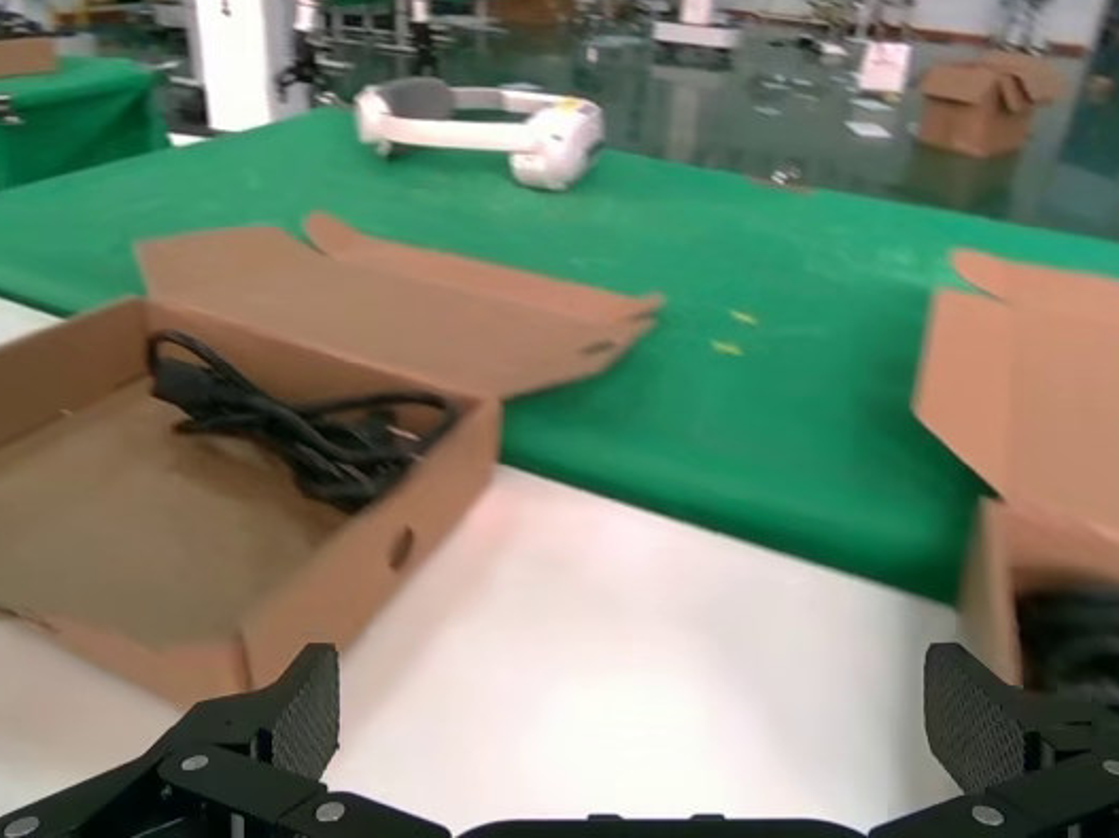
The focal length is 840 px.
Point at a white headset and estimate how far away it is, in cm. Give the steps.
Position in the image: (408, 111)
Edges: (357, 115), (597, 149)
Apparent span = sqrt((597 - 357)**2 + (149 - 115)**2) = 242 px
Physical span ~ 24.4 cm
Depth = focal length * physical span / apparent span = 840 * 24.4 / 242 = 84.7 cm
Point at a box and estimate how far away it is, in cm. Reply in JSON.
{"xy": [173, 556], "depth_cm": 36.5}
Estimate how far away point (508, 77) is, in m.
4.85
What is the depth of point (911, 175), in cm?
353.2
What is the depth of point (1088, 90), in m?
5.28
